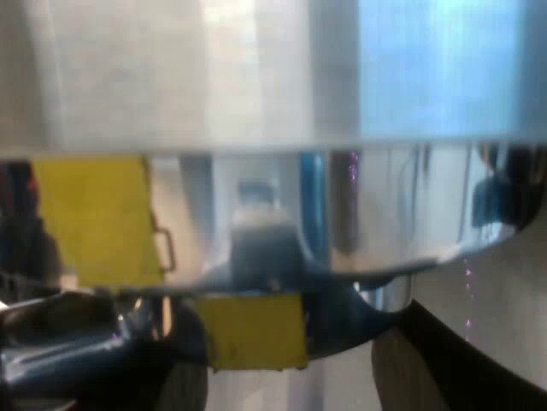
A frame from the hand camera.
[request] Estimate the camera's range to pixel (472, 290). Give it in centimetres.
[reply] 15.9 centimetres
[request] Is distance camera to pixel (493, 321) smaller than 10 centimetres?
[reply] No
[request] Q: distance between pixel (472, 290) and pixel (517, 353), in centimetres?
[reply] 2.3 centimetres
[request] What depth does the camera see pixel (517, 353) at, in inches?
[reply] 6.2 inches
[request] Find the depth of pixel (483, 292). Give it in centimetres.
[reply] 15.8 centimetres
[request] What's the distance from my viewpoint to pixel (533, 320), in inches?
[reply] 6.1 inches
